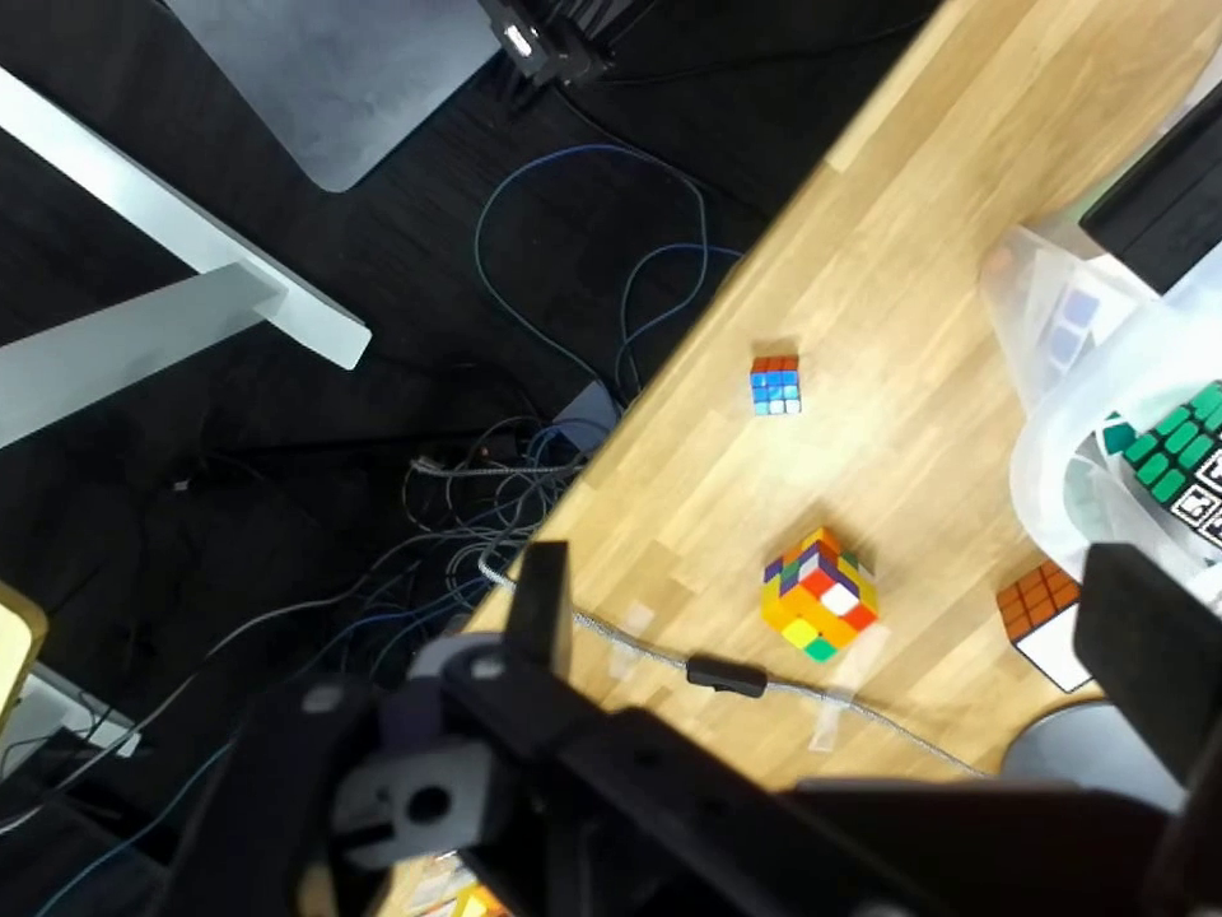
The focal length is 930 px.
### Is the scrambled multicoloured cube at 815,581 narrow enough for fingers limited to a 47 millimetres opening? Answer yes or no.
no

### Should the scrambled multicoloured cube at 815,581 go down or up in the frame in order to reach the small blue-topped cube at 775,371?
up

